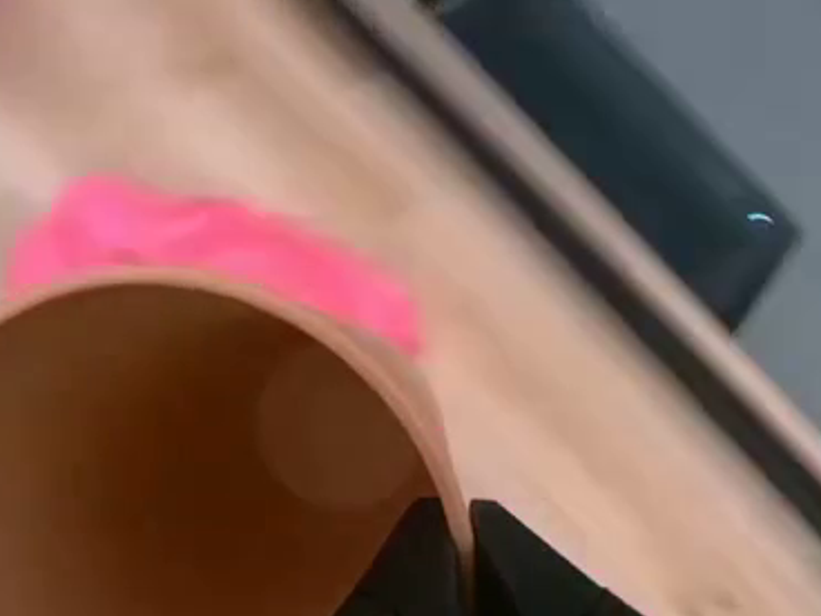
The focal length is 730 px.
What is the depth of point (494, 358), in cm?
43.0
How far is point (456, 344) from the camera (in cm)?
43.1
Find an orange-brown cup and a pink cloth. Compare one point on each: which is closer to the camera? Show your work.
Orange-brown cup: pixel (168, 451), depth ≈ 16.2 cm
Pink cloth: pixel (112, 224), depth ≈ 41.5 cm
Depths: 16.2 < 41.5
Closer to the camera: orange-brown cup
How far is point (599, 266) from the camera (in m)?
0.434
